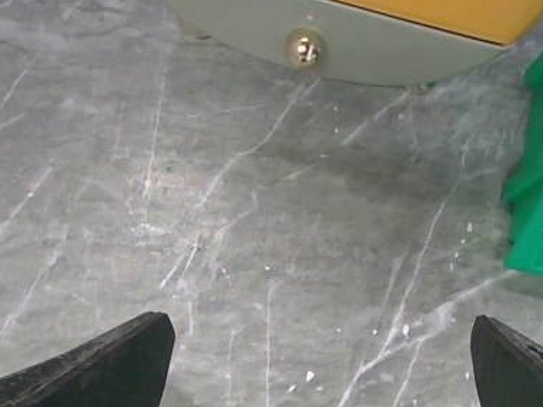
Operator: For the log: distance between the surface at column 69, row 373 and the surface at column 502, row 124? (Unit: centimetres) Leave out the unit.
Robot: 35.6
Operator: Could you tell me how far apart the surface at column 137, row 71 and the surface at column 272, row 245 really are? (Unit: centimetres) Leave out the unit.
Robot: 14.7
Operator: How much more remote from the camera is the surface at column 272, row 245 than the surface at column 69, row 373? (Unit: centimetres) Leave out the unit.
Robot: 25.1
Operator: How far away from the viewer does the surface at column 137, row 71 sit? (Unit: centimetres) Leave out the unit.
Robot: 39.2
